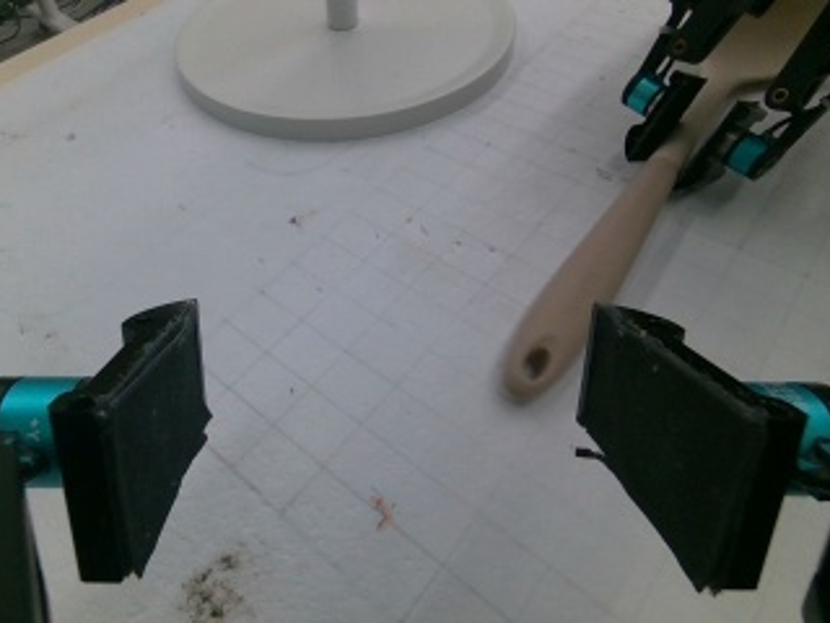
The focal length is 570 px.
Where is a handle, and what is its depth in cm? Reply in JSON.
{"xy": [553, 330], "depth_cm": 20.2}
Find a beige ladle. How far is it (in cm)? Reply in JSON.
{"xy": [748, 58], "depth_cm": 25.4}
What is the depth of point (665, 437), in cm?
8.2
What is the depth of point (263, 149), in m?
0.299
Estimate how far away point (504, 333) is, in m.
0.215
